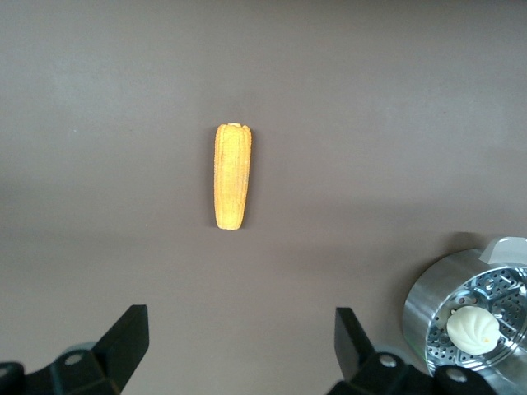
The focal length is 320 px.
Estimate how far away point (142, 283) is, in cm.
51.6
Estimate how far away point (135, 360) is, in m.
0.14
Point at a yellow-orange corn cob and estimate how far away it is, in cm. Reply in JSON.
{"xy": [231, 176], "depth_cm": 44.6}
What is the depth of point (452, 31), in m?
0.47
